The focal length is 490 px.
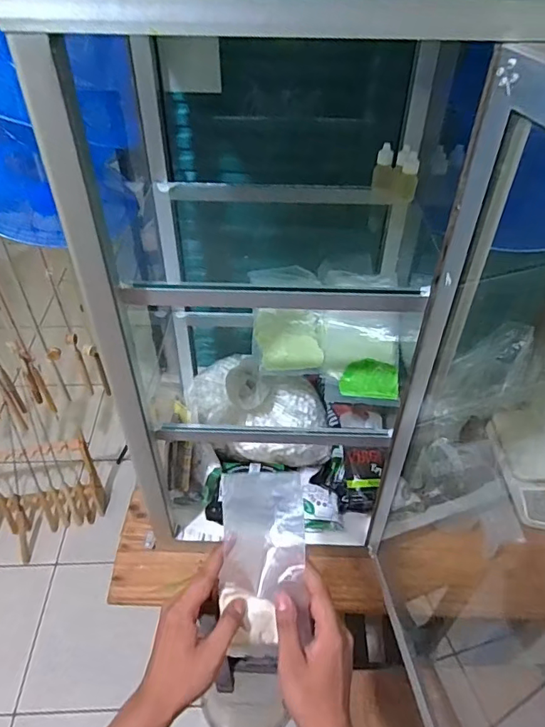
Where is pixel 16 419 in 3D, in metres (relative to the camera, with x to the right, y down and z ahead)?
(-0.736, 0.161, 1.423)

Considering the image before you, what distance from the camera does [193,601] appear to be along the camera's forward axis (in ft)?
1.550

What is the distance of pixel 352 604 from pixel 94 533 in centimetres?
116.8

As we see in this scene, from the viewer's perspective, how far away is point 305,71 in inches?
29.59

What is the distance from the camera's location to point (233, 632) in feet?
1.575

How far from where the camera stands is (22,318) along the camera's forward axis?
4.056 ft

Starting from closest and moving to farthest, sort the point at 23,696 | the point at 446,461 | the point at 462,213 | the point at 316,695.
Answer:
the point at 462,213 < the point at 316,695 < the point at 446,461 < the point at 23,696

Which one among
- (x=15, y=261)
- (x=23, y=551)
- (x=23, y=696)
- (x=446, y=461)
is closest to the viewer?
(x=446, y=461)

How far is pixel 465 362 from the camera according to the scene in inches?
35.10

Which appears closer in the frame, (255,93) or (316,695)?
(316,695)

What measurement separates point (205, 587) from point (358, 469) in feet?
1.011

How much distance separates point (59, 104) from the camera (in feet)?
1.125

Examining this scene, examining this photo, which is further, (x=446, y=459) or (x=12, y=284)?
(x=12, y=284)

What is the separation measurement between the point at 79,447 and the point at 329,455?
40.62 inches

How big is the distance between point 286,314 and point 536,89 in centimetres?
48.2

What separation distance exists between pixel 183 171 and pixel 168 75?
0.167 metres

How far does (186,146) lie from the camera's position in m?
0.718

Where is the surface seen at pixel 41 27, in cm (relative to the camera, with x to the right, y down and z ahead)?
(-14.5, -21.1, 31.0)

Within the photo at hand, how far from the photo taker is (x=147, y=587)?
2.349 feet

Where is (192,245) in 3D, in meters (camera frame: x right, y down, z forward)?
(-0.132, -0.194, 0.813)

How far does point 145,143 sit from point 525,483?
778 mm

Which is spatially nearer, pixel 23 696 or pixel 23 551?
pixel 23 696

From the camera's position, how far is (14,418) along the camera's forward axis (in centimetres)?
142.0
